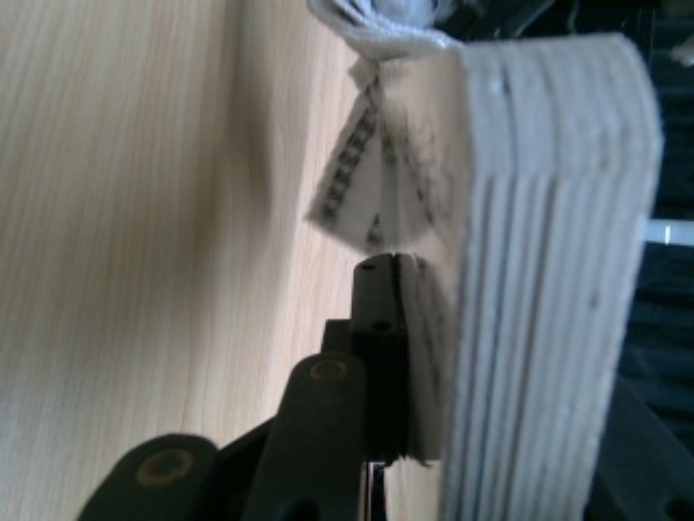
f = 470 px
Range to point <181, 211>? (Unit: cm) Roughly is fine. Don't use digits.
Twenty centimetres.
What depth does the camera see point <272, 48> at? (Unit: cm) Roughly is fine. Don't use digits.
Twenty-five centimetres.
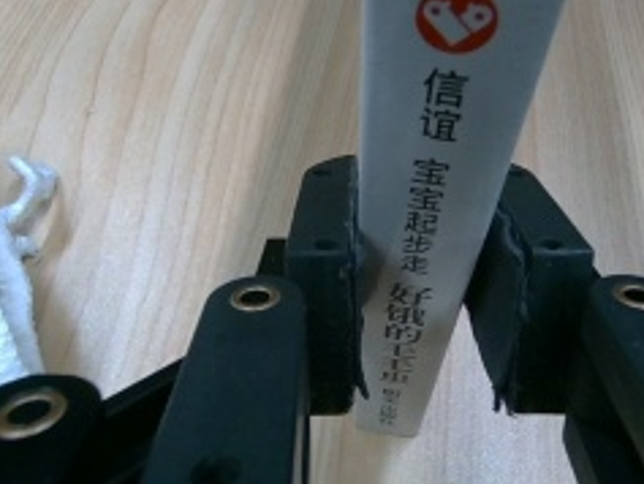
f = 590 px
Range to point <542, 39>? (Unit: cm) Roughly is fine. Don't use digits.
Six centimetres.
What depth does the camera see point <115, 463> at? (Unit: cm) Roughly is fine. Don't use digits.
Seven centimetres.
